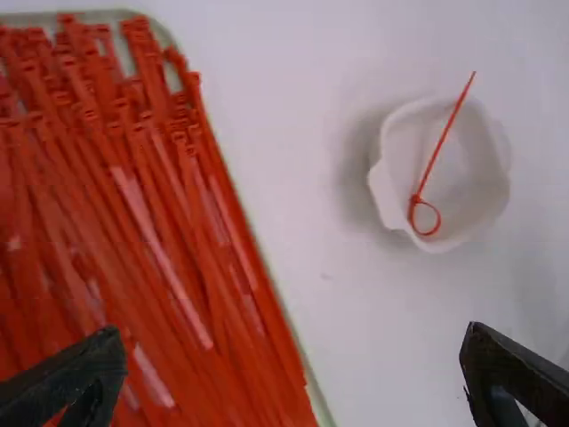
At what distance from the camera does the bowl at 484,191 appear (cm)?
40.9 cm
Is it the case that the point at 40,322 is closer to the camera than the point at 214,182?
yes
Report the depth value at the point at 237,23. Use cm.
29.2 cm
